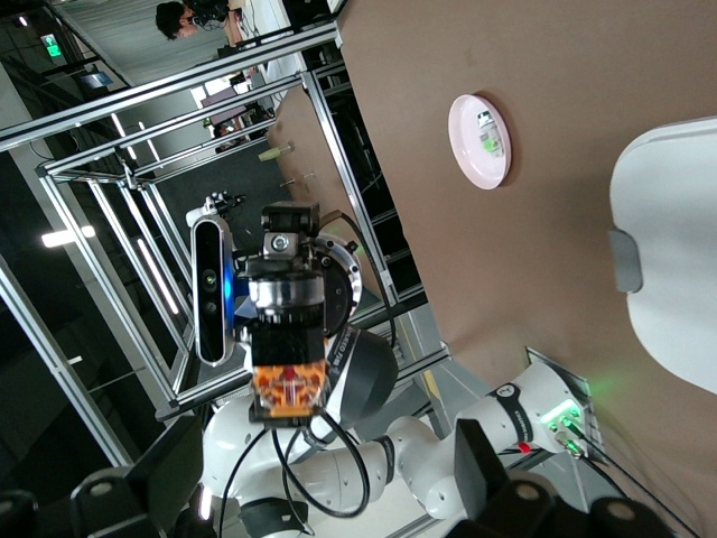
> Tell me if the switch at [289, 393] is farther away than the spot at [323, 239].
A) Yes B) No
B)
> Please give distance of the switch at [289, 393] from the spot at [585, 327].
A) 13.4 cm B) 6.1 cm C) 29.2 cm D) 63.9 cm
D)
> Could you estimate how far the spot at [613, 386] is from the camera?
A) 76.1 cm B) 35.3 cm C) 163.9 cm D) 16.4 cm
A)
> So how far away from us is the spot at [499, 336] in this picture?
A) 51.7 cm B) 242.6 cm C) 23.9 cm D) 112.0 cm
D)
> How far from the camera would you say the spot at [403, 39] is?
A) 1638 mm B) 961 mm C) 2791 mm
B)
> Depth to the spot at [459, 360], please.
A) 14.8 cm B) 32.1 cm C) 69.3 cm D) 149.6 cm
D)
